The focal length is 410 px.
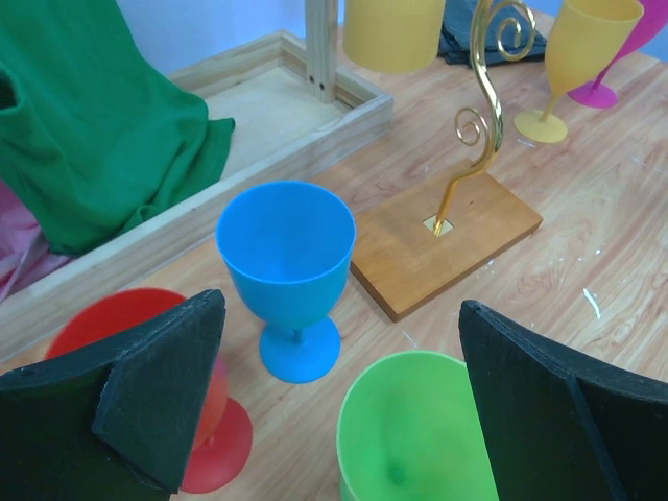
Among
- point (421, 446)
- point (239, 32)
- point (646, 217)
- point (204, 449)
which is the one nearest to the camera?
point (421, 446)

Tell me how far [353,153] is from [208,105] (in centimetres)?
22.5

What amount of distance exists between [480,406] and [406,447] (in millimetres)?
142

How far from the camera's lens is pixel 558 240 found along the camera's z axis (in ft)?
1.51

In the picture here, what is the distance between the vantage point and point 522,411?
0.317ft

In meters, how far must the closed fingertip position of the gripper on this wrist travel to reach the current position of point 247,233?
0.15

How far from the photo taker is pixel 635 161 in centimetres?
54.4

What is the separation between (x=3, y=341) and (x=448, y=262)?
0.41 meters

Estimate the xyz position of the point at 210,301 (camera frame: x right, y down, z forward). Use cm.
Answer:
(-4.4, 1.6, 13.8)

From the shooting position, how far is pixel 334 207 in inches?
10.59

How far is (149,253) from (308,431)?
0.23 m

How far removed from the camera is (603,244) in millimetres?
459

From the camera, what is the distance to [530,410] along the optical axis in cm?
9.2

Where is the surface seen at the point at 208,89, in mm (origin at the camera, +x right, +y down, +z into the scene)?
(-190, -238, 583)

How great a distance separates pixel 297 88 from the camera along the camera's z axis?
2.006ft

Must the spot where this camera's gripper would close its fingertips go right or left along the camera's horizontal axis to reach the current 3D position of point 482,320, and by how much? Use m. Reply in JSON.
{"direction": "right", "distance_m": 0.045}

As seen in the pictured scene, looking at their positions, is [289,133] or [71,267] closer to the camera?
[71,267]

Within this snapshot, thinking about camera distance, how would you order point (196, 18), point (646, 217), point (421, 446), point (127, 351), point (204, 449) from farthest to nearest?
point (196, 18) > point (646, 217) > point (204, 449) > point (421, 446) > point (127, 351)

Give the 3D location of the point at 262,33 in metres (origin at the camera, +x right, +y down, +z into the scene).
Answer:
(-0.132, -0.373, 0.684)

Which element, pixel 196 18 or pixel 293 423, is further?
pixel 196 18

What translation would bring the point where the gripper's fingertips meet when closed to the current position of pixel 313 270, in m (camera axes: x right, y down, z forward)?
(-0.020, -0.006, 0.165)

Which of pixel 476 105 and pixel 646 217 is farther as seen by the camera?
pixel 476 105

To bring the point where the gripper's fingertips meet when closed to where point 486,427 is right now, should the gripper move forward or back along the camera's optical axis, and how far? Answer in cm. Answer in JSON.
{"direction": "back", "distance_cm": 3.0}

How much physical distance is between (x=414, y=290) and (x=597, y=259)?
22.0 centimetres

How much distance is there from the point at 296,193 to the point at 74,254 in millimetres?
261

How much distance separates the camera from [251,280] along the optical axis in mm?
229

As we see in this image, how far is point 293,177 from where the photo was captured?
0.49 metres
